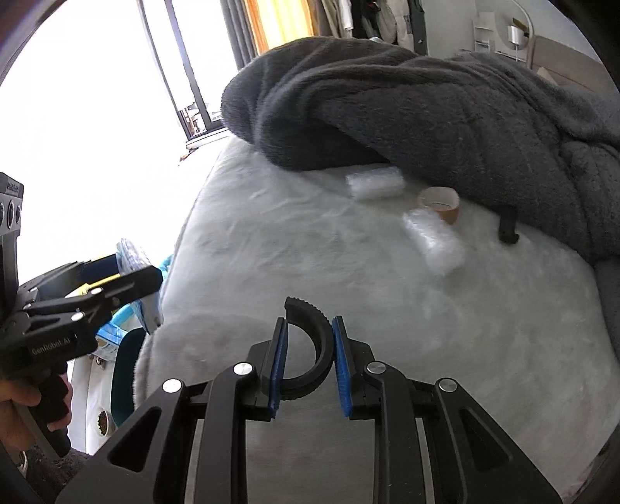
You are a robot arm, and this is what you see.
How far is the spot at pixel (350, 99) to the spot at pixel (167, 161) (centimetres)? 194.5
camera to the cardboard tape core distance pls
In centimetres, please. 20.9
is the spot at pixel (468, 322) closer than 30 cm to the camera Yes
